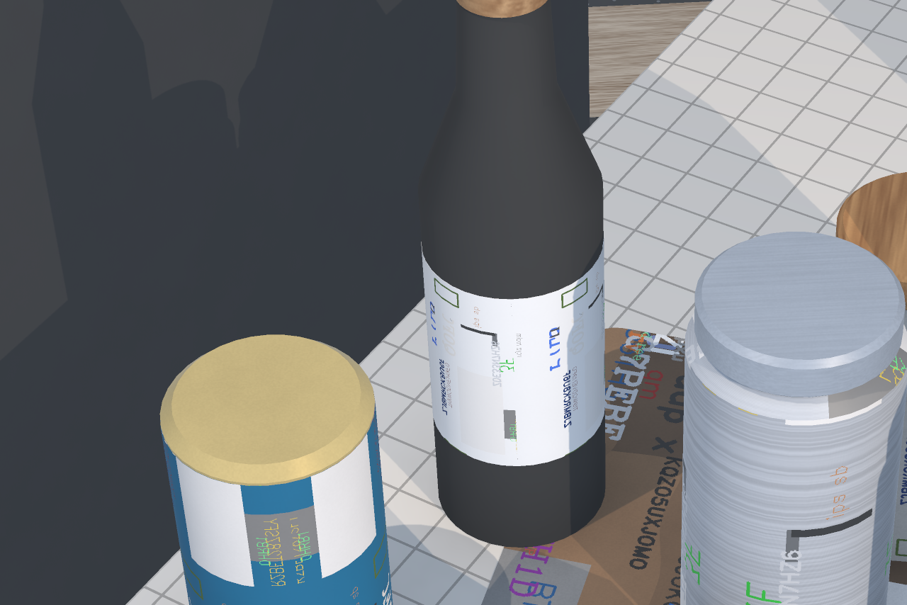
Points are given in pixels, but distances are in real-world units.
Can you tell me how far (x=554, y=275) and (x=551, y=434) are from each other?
6.9cm

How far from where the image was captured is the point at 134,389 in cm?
130.6

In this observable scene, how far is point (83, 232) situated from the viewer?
1222 millimetres

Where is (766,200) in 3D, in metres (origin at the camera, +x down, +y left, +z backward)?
(-0.041, -0.126, -1.059)

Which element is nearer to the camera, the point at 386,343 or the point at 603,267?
the point at 603,267

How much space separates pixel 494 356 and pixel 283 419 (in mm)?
93

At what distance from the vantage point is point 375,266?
4.846ft

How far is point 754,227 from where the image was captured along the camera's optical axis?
1.047 m

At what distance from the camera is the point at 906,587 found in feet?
2.948

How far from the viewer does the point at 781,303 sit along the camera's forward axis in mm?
789

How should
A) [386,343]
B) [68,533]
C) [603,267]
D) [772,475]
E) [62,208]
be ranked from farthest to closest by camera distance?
[68,533]
[62,208]
[386,343]
[603,267]
[772,475]

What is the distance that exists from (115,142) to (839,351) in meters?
0.530

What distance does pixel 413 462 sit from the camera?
955 millimetres

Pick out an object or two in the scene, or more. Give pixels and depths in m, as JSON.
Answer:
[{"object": "jar", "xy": [792, 424], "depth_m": 0.781}]

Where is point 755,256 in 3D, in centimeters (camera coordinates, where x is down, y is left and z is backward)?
(-1.4, -9.2, -80.6)

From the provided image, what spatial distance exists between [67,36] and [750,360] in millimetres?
483

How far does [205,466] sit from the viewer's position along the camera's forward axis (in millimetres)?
788

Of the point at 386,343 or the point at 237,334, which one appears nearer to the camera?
the point at 386,343
